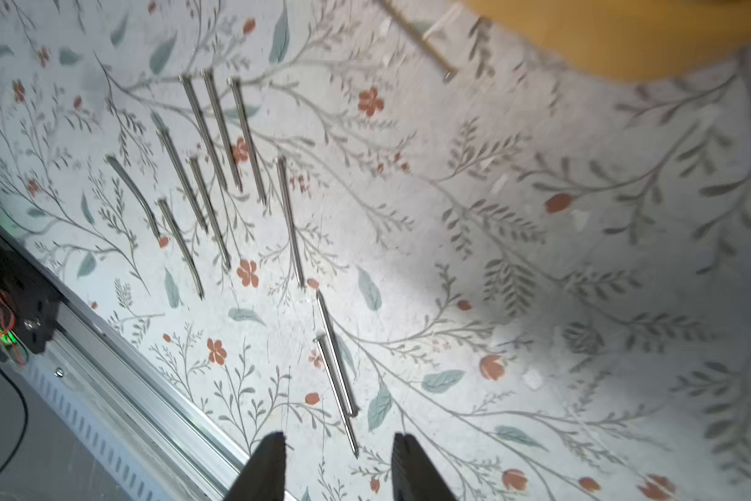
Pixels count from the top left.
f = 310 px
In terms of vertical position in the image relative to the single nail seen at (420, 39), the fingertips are further down.
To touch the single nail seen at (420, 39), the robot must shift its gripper 3.8 cm right, 11.6 cm up and 12.7 cm forward.
